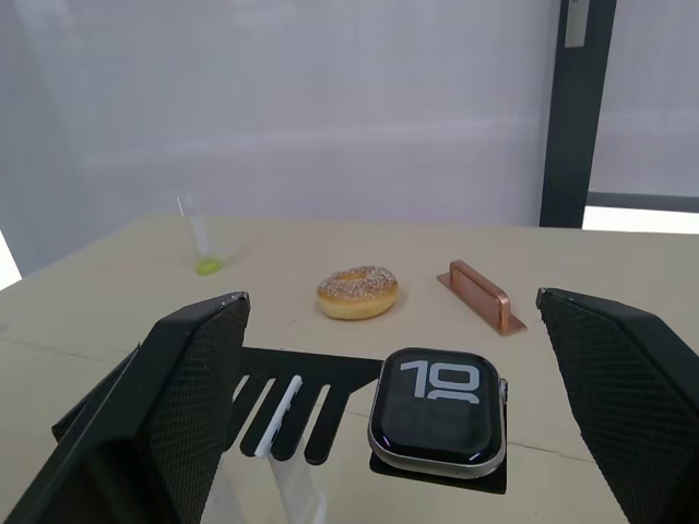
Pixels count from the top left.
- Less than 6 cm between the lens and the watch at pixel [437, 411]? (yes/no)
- No
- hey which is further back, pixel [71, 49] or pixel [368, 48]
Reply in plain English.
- Probably pixel [71, 49].
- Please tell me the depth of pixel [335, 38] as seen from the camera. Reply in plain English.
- It's about 76.6 cm away.
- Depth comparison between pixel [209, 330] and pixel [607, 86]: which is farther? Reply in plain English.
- Pixel [607, 86] is more distant.
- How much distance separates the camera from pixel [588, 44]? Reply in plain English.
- About 61.8 cm.
